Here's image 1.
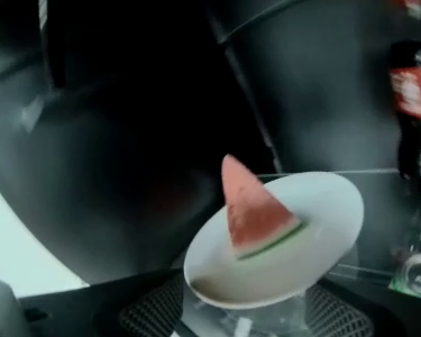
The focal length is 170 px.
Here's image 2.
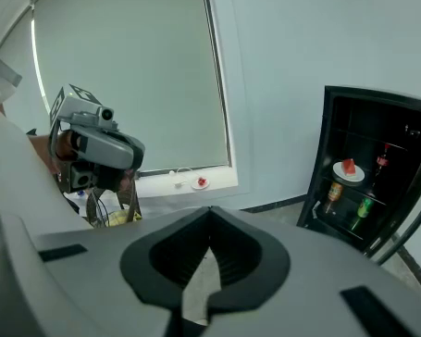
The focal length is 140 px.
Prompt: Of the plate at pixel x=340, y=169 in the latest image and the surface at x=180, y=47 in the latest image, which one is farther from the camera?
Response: That would be the surface at x=180, y=47 in the latest image.

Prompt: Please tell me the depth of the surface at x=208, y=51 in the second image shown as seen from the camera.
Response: I'd say 670 mm.

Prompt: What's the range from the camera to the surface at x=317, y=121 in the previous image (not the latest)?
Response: Looks like 180 mm.

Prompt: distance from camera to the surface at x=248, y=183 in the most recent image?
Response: It's 1054 mm away.

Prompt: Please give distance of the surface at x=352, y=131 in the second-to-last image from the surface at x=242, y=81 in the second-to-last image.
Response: Estimated: 170 mm.

